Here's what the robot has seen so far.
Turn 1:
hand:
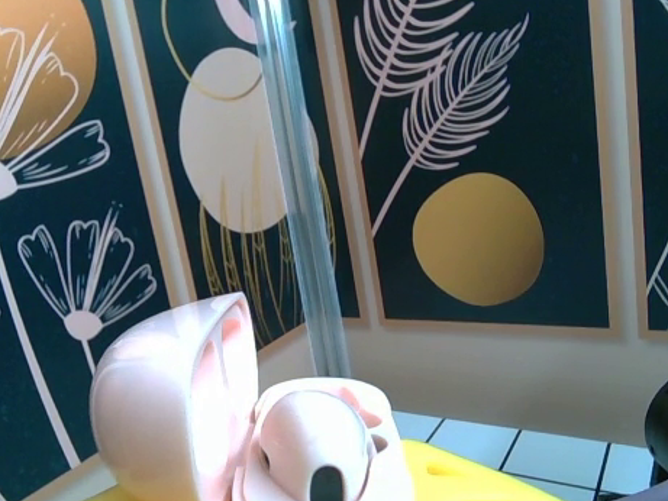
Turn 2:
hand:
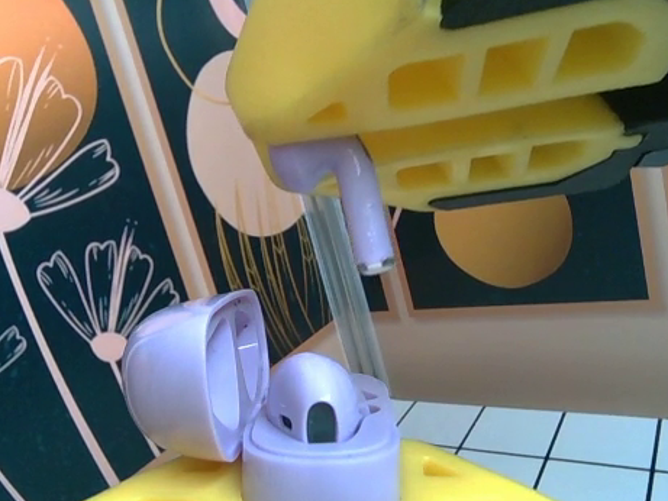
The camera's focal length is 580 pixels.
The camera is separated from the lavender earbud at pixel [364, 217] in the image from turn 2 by 89 millimeters.
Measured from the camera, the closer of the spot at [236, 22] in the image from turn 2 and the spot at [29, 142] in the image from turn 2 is the spot at [29, 142] in the image from turn 2.
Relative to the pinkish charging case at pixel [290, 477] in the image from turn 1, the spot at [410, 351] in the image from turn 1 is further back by 795 millimeters.
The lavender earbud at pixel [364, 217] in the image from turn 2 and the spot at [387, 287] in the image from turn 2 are 784 millimeters apart.
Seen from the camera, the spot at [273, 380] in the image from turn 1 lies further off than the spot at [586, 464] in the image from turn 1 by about 205 millimeters.
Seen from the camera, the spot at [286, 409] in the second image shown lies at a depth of 71 millimeters.
